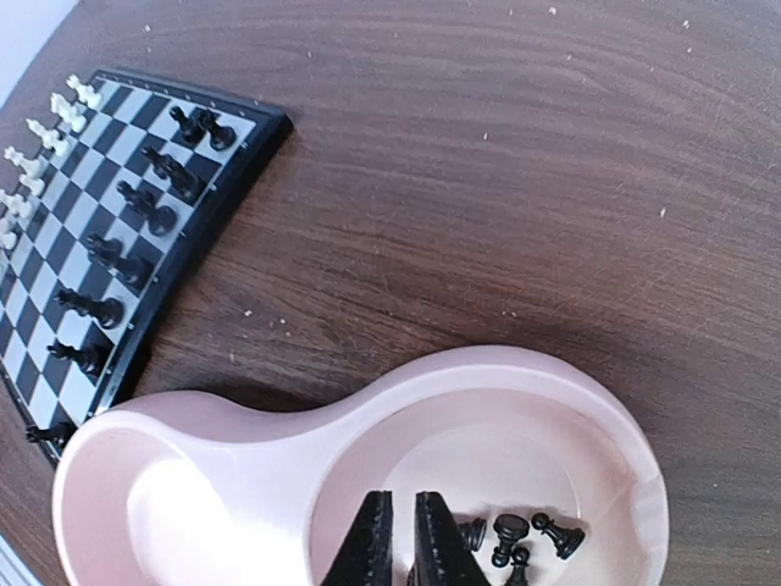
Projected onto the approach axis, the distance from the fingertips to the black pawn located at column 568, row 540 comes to 1.1 inches.
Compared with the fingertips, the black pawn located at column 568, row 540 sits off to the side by 2.8 inches right.
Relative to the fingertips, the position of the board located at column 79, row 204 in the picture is higher.
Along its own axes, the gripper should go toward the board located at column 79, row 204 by 9.6 inches left and 1.9 inches up.
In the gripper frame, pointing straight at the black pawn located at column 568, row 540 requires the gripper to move down.
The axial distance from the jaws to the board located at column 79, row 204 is 7.5 inches.
